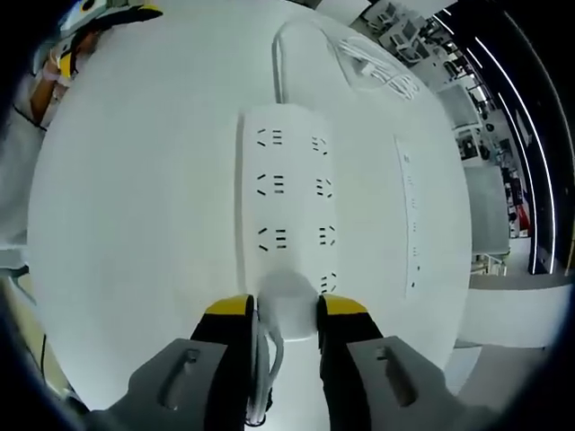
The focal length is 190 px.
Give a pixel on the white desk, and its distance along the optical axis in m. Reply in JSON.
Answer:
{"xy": [134, 206], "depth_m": 0.127}

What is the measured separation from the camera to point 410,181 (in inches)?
11.06

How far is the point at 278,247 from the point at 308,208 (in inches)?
1.60

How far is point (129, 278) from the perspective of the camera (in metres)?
0.118

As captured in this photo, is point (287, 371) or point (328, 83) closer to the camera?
point (287, 371)

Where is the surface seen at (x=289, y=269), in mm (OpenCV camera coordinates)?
(3, 44, 145)

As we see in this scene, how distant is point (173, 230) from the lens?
0.140 meters

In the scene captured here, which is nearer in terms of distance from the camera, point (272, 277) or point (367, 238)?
point (272, 277)

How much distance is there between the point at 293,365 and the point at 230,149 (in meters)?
0.242

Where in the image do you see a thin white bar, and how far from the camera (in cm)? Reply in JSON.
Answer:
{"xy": [410, 215], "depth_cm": 26.8}

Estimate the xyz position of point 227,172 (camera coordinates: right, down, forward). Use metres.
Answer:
(-0.053, -0.037, 0.164)

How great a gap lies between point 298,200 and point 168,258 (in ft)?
0.399

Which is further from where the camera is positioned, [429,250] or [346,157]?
[429,250]

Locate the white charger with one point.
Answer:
[287, 314]

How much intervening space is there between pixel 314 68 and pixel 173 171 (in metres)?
0.250

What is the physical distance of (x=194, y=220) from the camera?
14.9 cm

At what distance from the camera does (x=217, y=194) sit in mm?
159

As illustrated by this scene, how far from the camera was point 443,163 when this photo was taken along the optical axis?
387 millimetres

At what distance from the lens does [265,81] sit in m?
0.191

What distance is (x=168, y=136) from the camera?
14.4 cm
